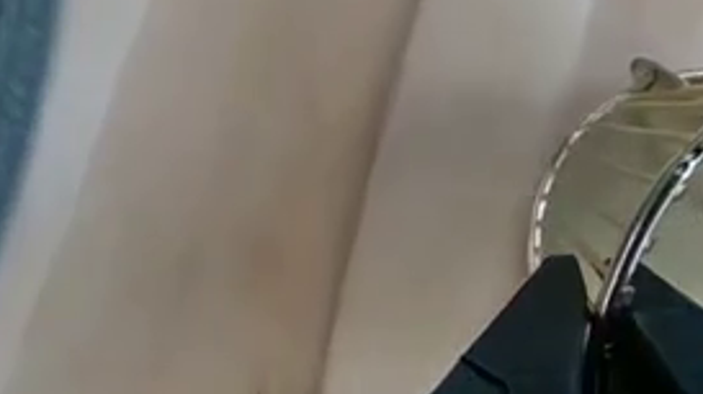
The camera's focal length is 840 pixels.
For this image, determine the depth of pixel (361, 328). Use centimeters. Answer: I'd say 18.5 centimeters.
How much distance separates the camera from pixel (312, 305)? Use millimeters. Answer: It's about 183 millimeters away.
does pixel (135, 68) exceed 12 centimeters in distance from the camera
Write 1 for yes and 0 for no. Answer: 1
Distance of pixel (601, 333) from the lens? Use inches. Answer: Close to 3.6 inches.
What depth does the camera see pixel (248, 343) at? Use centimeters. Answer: 18.1 centimeters from the camera.
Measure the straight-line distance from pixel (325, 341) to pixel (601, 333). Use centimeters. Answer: Around 9.9 centimeters, point to point.
